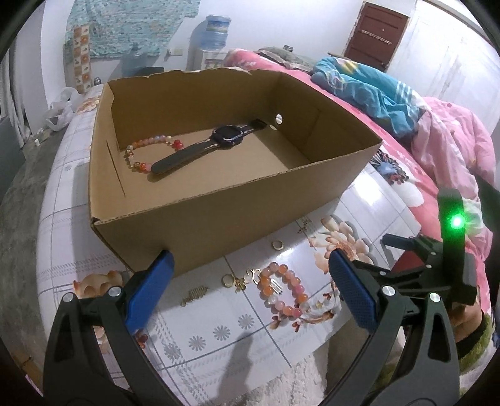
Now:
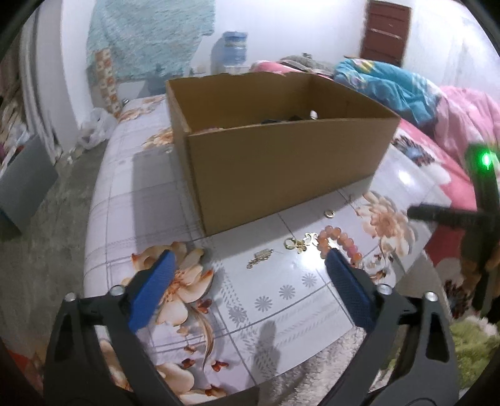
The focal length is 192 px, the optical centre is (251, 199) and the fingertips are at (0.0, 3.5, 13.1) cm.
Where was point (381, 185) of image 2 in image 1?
[344, 208]
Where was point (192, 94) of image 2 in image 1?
[137, 95]
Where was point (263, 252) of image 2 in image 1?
[198, 290]
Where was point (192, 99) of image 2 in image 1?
[135, 101]
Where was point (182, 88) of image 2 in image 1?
[124, 89]
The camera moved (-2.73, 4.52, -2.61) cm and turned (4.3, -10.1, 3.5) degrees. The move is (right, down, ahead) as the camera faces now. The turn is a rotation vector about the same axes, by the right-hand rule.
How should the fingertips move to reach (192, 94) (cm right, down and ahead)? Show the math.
In image 1: (137, 95)
Lens distortion: too large to triangulate
Depth ≈ 26.8 cm
Right of the camera ≈ -9.6 cm
Down from the camera ≈ -17.0 cm
From the fingertips = (right, down, depth) − fingertips = (-9.6, -17.0, 26.8) − (0.0, 3.5, 13.1) = (-9.6, -20.5, 13.7) cm
Between the fingers? no
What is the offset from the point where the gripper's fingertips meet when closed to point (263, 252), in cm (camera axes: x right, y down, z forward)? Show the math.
In image 1: (198, 290)
Lens distortion: too large to triangulate
Depth ≈ 18.3 cm
Right of the camera ≈ 1.2 cm
Down from the camera ≈ 5.3 cm
From the fingertips = (right, down, depth) − fingertips = (1.2, 5.3, 18.3) − (0.0, 3.5, 13.1) = (1.2, 1.8, 5.2) cm
Between the fingers? no
